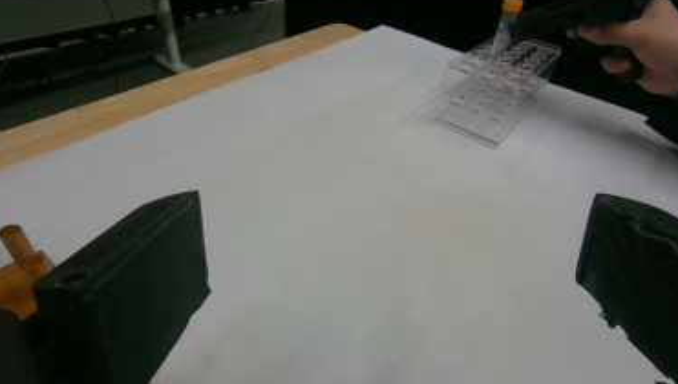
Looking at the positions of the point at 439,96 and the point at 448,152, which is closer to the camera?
the point at 448,152

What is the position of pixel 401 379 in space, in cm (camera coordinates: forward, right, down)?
(23.2, 3.7, 11.1)

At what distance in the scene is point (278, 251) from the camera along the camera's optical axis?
0.983ft

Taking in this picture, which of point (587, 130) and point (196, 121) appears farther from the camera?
point (587, 130)

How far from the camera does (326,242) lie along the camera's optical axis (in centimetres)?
30.9

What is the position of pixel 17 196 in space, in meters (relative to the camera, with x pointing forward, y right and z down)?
(0.322, -0.255, 0.004)

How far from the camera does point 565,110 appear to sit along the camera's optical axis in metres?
0.510

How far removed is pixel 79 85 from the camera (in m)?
1.669

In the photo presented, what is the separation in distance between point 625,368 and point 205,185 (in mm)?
339

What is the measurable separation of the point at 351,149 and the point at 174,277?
33.6cm

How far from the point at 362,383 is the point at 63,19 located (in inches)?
69.35

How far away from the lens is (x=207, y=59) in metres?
1.951

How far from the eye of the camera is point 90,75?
1734mm

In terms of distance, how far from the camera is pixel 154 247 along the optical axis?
0.073 meters

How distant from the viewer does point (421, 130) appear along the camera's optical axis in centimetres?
44.4

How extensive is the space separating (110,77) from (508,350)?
1.930m

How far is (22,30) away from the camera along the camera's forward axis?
4.608 ft

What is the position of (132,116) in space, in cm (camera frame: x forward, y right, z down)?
(45.7, -23.3, -8.6)

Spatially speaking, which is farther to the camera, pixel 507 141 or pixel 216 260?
pixel 507 141

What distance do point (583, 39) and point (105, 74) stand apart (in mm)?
1881

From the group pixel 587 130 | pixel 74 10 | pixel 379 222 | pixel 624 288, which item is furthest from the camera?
pixel 74 10

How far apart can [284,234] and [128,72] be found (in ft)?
5.911

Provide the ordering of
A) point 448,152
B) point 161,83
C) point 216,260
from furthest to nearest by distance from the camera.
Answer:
point 161,83, point 448,152, point 216,260
